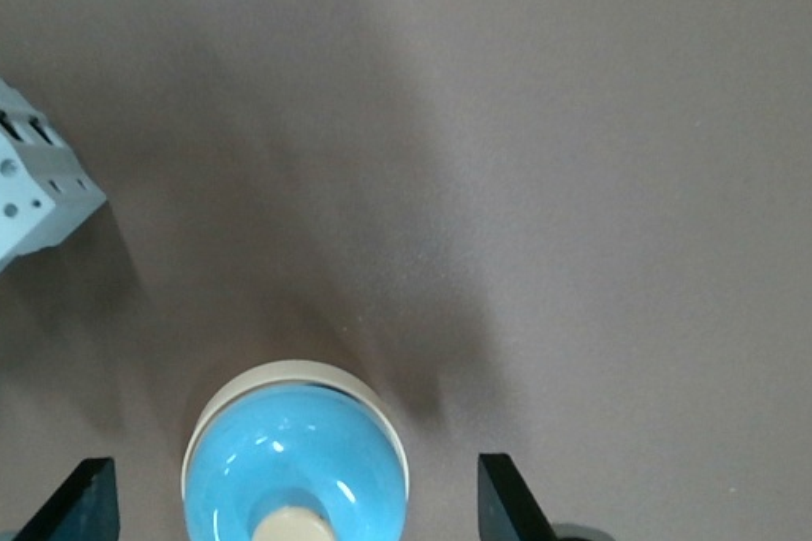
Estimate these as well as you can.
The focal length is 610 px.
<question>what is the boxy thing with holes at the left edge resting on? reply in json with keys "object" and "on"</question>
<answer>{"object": "boxy thing with holes", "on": "plain grey-brown surface"}</answer>
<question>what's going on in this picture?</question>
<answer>a gripper's dark fingers are over a plain grey-brown surface with a glossy blue domed object that has a pale rim and knob, and a whitish block with holes sits off to the left.</answer>
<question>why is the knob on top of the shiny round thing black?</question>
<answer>it isn't black, the knob is a cream colour.</answer>
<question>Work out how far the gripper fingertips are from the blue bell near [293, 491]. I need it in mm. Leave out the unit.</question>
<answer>19</answer>
